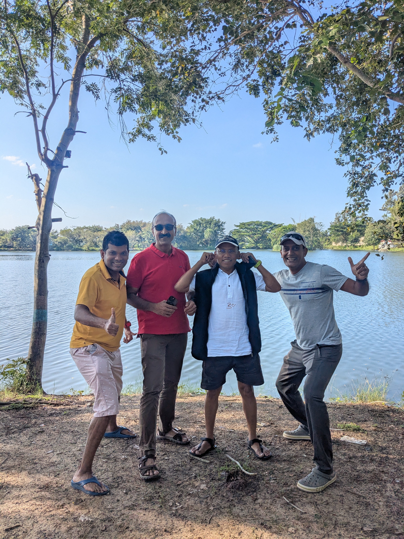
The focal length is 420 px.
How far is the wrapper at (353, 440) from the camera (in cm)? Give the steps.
Edges: (340, 437), (366, 443)
Physical size ≈ 20.2 cm
Size in the image = √((366 - 340)² + (443 - 437)²) = 27 px
Depth = focal length · physical size / size in the image = 420 · 20.2 / 27 = 314.2 cm
